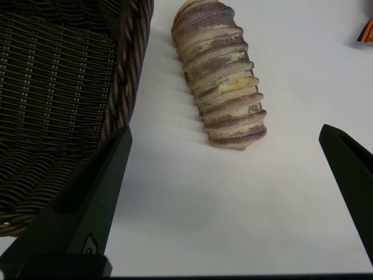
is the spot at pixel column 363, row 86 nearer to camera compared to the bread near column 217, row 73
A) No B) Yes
A)
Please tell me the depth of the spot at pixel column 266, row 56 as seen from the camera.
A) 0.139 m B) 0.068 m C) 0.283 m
C)
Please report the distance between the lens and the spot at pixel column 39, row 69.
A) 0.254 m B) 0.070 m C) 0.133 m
A)
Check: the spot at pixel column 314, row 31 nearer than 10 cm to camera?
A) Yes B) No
B)
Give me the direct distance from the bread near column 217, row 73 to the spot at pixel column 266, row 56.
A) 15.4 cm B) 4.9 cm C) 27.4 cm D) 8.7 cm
D)
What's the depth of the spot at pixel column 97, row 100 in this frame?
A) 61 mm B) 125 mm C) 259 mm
C)
